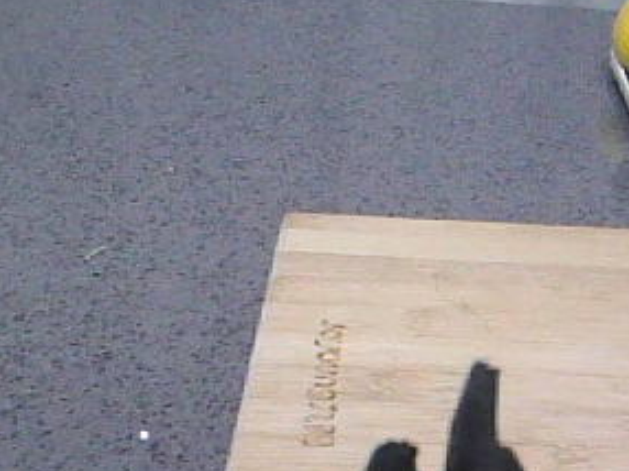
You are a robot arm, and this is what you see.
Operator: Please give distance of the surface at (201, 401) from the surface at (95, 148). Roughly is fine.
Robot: 22 cm
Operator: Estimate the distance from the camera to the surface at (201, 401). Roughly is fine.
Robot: 38 cm
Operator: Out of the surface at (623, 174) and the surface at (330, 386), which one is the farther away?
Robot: the surface at (623, 174)
